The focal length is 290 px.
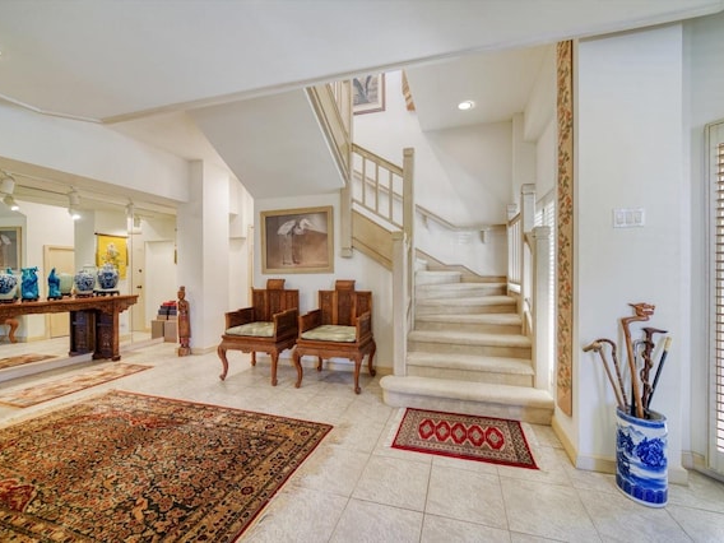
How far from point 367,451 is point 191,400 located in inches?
72.7

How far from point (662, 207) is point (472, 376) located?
1.79m

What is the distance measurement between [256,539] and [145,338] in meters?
5.17

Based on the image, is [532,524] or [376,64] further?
[376,64]

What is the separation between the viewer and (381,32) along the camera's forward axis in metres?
1.70

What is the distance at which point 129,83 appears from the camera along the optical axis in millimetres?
2320

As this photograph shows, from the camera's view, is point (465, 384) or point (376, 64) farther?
point (465, 384)

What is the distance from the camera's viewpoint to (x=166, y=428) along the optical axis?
7.51ft

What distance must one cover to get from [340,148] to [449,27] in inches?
72.1

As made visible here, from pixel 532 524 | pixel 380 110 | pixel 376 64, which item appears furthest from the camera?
pixel 380 110

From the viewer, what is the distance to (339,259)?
365 centimetres

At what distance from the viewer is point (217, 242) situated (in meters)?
4.72

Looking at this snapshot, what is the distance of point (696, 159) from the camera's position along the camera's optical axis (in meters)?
1.61

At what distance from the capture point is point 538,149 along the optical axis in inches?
135

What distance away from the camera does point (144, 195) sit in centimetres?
416

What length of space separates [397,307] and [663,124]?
2174 mm

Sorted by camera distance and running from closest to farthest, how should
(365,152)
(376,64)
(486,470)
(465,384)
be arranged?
(486,470), (376,64), (465,384), (365,152)

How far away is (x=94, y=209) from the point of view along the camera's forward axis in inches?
198

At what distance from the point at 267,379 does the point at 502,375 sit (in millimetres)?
2490

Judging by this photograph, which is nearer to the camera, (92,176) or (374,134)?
(92,176)

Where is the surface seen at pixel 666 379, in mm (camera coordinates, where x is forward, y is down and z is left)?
(1557, 630, -1785)

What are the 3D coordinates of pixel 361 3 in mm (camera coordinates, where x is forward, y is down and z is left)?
(1498, -1407, -6)

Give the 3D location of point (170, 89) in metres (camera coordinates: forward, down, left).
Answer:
(2.38, -1.45, 1.52)
